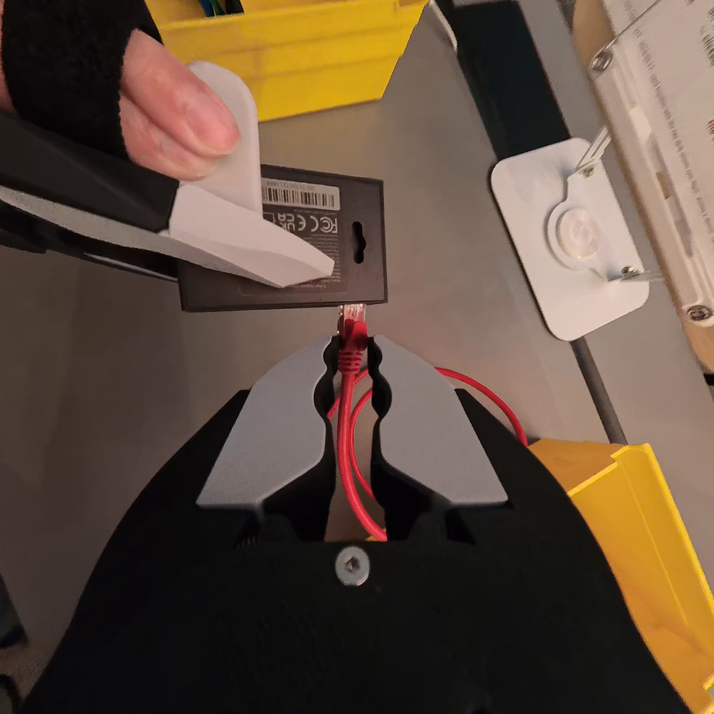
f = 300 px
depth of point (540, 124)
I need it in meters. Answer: 0.371
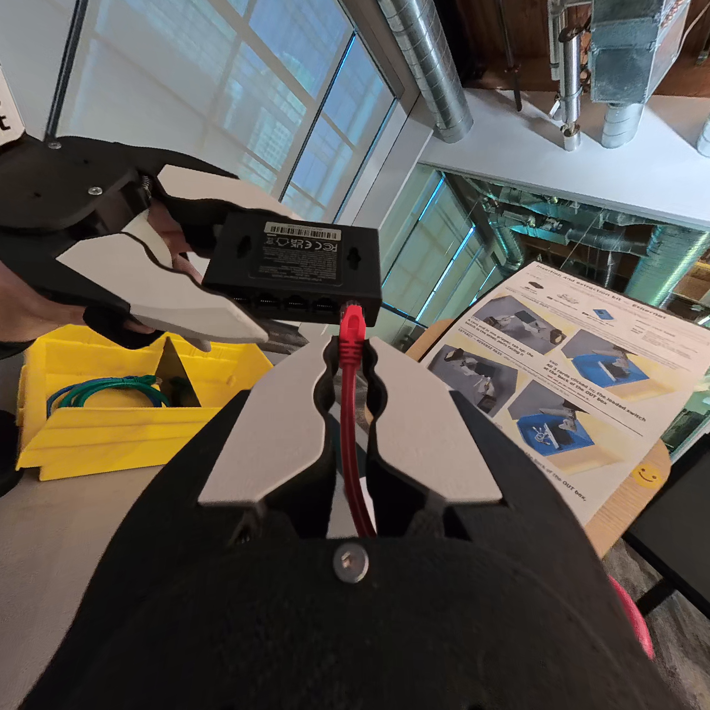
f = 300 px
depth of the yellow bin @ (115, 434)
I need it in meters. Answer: 0.305
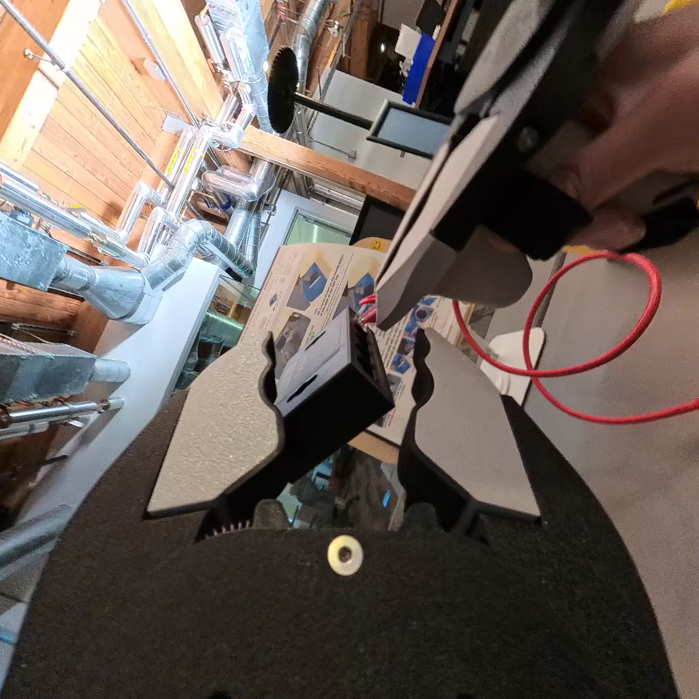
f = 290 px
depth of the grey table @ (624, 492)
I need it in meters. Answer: 0.263
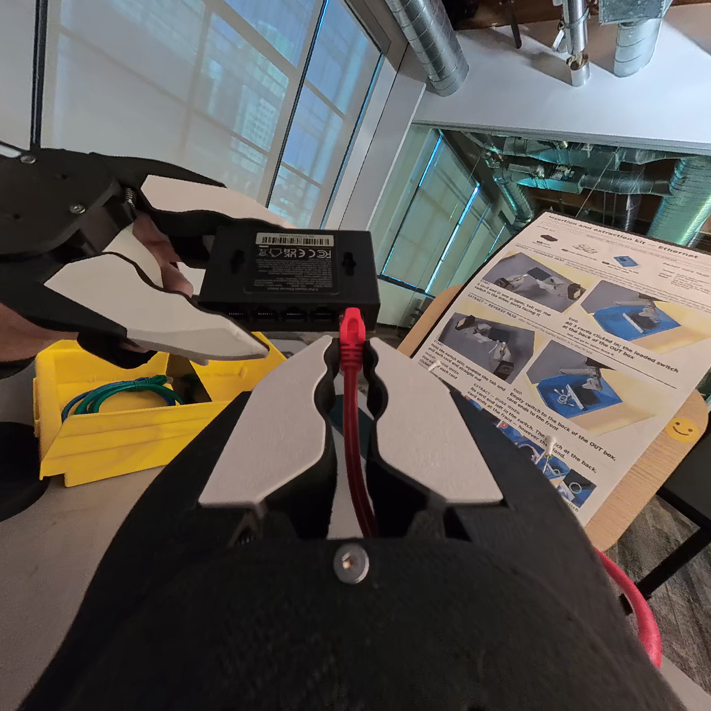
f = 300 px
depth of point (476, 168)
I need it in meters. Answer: 4.669
